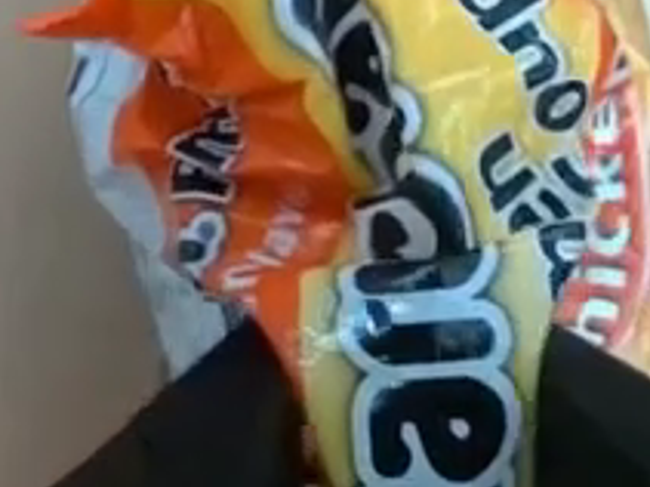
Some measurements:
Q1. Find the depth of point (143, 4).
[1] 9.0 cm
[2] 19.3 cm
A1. 1

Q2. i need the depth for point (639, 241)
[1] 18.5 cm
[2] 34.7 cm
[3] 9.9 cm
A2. 3

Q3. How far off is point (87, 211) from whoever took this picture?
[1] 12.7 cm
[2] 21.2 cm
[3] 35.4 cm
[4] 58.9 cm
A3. 1

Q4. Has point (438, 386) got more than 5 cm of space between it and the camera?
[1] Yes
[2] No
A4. 1

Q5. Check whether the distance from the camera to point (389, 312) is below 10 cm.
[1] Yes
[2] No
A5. 1

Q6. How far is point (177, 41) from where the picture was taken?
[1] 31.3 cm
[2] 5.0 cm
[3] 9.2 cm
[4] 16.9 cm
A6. 3

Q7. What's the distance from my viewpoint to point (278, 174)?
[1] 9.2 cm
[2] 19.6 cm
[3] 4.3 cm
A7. 1

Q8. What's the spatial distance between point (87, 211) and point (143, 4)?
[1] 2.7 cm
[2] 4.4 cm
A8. 2

